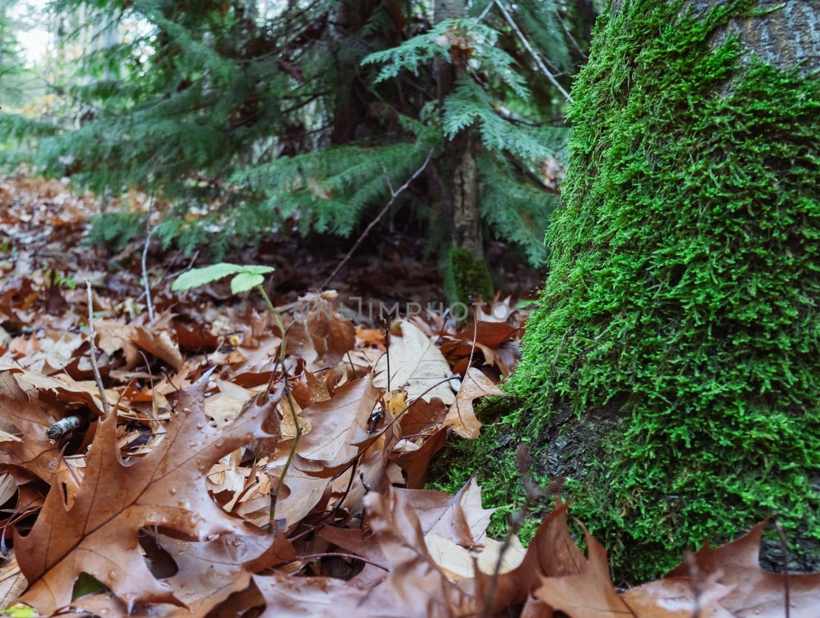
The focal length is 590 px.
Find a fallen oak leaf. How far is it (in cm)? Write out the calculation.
Pixel: (132, 508)
Edge pixels: (24, 599), (272, 404)
Span in the image = sqrt((272 - 24)^2 + (599 - 404)^2) = 315 px
True span: about 14.8 cm
Distance from the camera = focal length * true span / span in the image = 590 * 14.8 / 315 = 27.7 cm
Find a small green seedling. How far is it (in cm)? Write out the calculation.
Pixel: (240, 286)
Edge pixels: (222, 262), (277, 527)
Span in the image = sqrt((277 - 222)^2 + (527 - 262)^2) = 271 px
True span: about 17.9 cm
Distance from the camera = focal length * true span / span in the image = 590 * 17.9 / 271 = 39.0 cm
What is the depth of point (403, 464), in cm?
34.0
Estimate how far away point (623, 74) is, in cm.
31.2
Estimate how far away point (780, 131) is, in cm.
26.1
